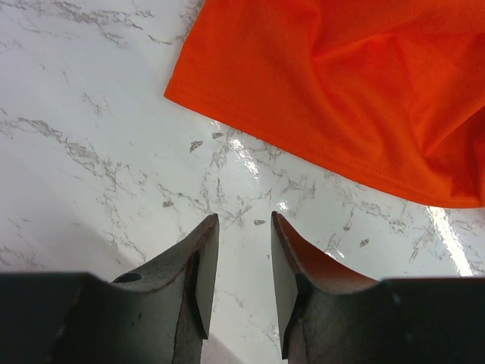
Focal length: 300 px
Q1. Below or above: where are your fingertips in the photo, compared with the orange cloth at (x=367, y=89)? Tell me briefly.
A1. The fingertips appear below the orange cloth at (x=367, y=89) in the photo.

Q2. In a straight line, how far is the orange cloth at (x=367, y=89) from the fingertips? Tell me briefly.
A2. Looks like 6 inches.

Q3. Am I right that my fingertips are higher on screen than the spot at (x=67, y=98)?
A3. No.

